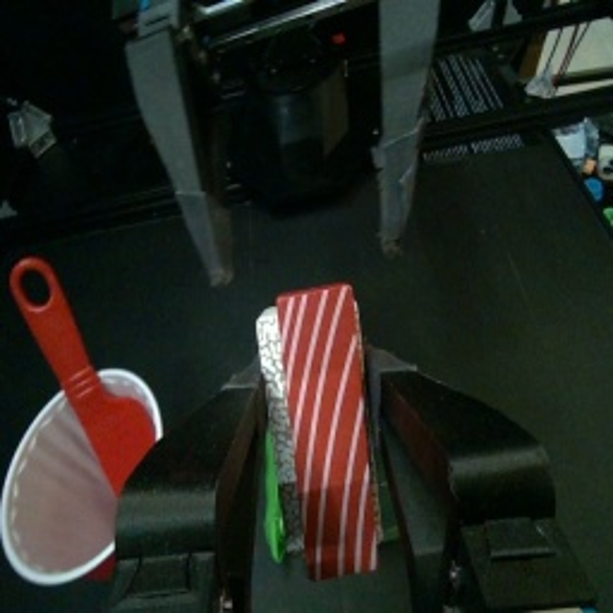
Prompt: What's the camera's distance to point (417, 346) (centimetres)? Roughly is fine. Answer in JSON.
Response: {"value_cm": 38}

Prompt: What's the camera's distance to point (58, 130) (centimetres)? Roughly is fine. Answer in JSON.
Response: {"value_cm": 63}

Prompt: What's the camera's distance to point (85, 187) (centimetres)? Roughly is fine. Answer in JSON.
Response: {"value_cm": 56}

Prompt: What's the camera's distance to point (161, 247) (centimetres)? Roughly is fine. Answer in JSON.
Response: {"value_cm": 48}

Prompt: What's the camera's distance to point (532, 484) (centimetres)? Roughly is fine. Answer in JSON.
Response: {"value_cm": 7}

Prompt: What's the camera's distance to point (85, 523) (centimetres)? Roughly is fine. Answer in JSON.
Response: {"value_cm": 27}

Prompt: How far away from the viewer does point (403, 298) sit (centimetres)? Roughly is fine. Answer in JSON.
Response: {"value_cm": 40}

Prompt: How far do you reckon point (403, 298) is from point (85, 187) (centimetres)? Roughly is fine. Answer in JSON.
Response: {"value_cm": 48}

